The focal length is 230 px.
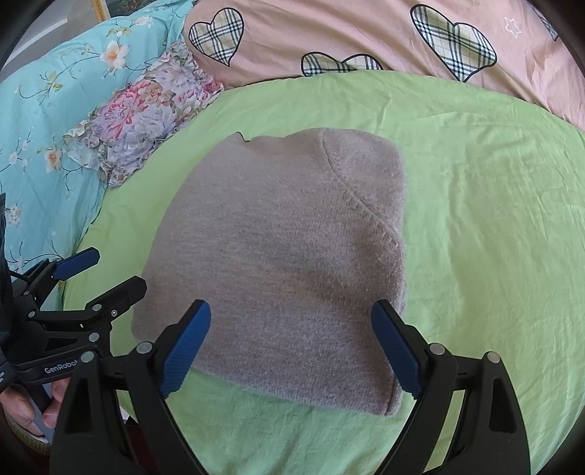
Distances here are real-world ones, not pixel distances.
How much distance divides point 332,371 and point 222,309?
0.084m

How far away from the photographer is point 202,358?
0.135 metres

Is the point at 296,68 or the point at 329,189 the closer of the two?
the point at 329,189

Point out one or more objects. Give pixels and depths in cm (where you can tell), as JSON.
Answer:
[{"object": "floral cushion", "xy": [146, 113], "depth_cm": 43.3}, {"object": "grey knitted garment", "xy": [288, 255], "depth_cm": 15.1}, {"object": "green sheet", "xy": [486, 219]}, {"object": "turquoise flowered quilt", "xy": [40, 121]}]

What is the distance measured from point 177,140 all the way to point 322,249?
52.5 cm

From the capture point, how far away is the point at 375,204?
15.0 centimetres

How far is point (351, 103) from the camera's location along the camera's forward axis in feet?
1.162

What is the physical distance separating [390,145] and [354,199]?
0.107m

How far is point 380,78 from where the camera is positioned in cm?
37.2

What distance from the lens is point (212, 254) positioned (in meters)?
0.165

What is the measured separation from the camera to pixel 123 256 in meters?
0.275

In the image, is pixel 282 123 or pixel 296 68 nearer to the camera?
pixel 282 123

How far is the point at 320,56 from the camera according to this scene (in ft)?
1.331

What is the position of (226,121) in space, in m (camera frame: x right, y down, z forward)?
(-0.141, -0.264, 0.434)

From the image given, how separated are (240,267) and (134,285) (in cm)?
8.4

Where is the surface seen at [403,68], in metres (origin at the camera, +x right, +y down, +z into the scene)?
(0.260, -0.396, 0.354)

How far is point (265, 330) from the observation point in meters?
0.137

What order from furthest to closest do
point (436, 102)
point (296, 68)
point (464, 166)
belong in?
point (296, 68) → point (436, 102) → point (464, 166)
